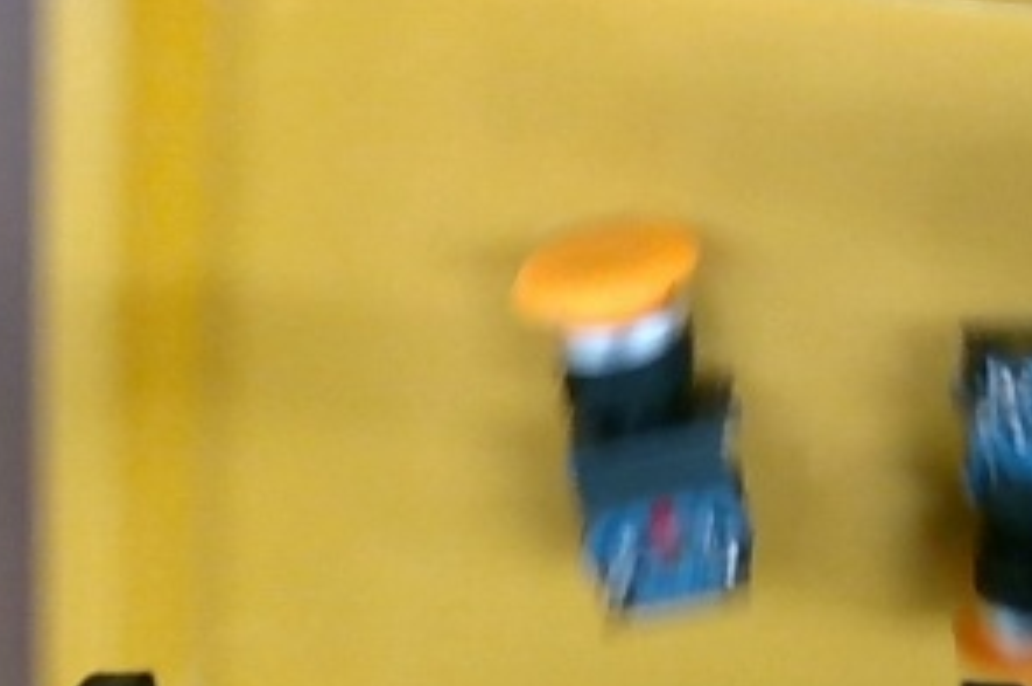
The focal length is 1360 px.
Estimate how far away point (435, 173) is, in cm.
29.7
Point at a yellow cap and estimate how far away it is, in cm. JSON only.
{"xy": [599, 274], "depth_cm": 28.1}
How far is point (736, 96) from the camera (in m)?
0.294
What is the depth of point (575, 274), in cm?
28.2
